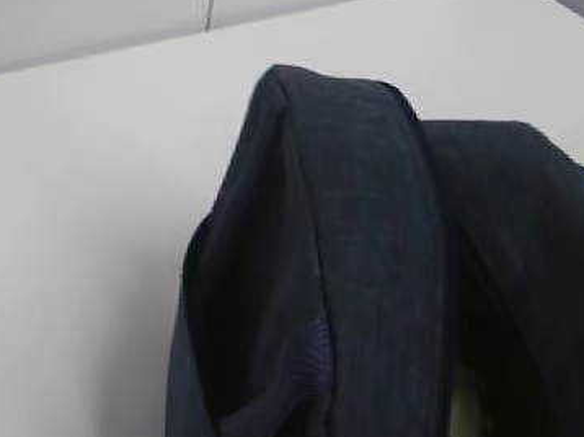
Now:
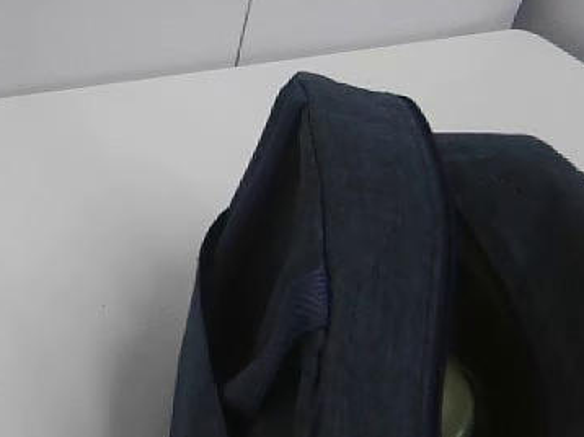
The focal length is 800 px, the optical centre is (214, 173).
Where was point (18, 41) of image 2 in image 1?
out of view
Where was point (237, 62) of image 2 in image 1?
[208, 26]
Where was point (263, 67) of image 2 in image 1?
[236, 30]
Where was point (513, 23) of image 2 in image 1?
out of view
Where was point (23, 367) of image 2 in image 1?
[6, 382]
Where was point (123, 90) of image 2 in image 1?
[90, 66]
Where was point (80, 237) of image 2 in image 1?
[56, 233]
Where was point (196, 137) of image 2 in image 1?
[171, 114]
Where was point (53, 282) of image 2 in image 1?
[30, 286]
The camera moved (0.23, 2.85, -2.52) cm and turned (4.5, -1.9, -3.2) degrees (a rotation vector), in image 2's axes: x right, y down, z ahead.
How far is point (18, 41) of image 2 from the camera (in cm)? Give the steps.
In image 1: out of view, so can't triangulate
Depth ≈ 58.7 cm
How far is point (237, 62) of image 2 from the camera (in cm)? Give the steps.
In image 1: (208, 26)
Lens distortion: small
Corrected for the turn = (208, 26) rotated by (-4.5, 1.9, 3.2) degrees = (241, 91)
Parallax in y = 91 - 62 = 29 px
Pixels from centre = 91 - 173 = -82 px
Depth = (focal length · move down - pixels from centre · move ahead) / parallax = (800 · 2.85 - (-82) · (-2.52)) / 29 = (2280 - 206.64) / 29 = 2073.36 / 29 = 71.5 cm
